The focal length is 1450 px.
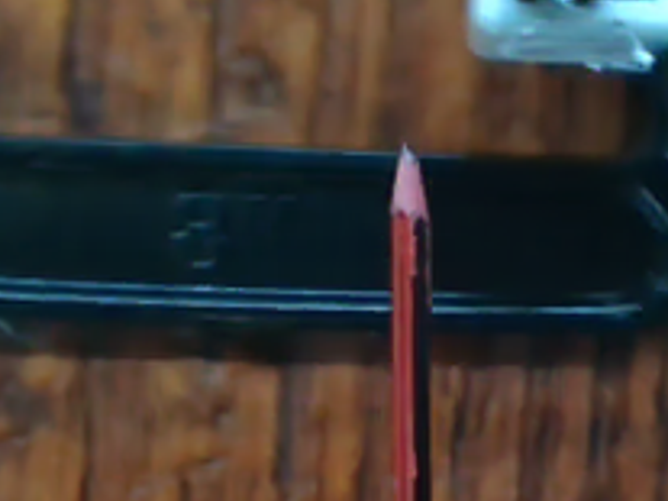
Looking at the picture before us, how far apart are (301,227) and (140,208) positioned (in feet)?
0.134

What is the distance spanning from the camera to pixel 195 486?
0.385m

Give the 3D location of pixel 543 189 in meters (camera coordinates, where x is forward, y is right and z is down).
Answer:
(0.368, 0.053, -0.016)

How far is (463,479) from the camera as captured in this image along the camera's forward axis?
0.380 meters

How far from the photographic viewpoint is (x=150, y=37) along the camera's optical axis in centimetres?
38.4

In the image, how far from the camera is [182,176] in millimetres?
373

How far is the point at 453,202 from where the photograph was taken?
369mm

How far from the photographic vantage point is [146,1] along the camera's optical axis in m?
0.384

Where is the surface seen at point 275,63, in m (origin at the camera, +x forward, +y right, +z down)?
(0.382, -0.015, -0.048)

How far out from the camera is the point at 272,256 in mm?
372

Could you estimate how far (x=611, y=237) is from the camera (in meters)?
0.366

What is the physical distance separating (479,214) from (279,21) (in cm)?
7.2

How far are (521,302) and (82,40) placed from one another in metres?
0.131

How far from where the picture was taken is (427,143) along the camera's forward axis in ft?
1.246

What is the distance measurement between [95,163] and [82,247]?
2.1 cm

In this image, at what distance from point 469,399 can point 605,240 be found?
0.179ft

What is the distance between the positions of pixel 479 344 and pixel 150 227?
89 millimetres

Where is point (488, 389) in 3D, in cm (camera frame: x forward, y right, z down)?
(37.9, 4.1, 3.6)
